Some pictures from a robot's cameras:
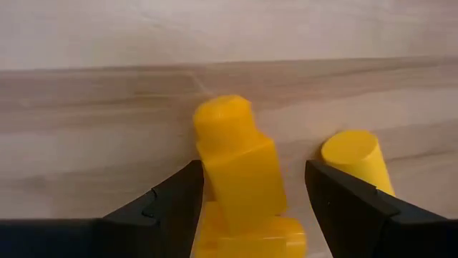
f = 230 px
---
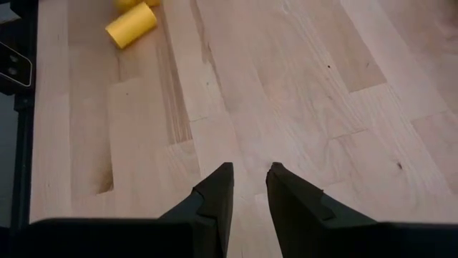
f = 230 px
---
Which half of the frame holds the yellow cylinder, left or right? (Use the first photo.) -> Right.
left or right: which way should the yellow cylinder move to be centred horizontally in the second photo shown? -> Right.
